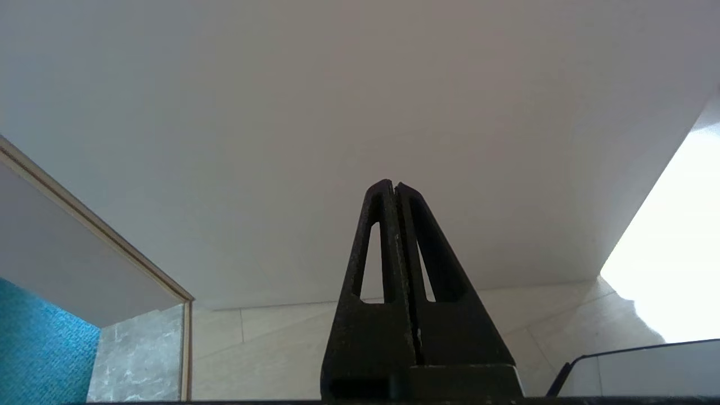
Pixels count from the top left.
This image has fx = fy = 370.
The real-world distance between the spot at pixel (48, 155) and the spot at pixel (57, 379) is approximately 79.6 cm.
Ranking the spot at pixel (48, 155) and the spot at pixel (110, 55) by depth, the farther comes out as the spot at pixel (48, 155).
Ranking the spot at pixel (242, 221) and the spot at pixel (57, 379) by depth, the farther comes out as the spot at pixel (57, 379).
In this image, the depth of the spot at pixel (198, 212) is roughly 63.0 cm.
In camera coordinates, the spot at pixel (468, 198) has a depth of 58.7 cm.
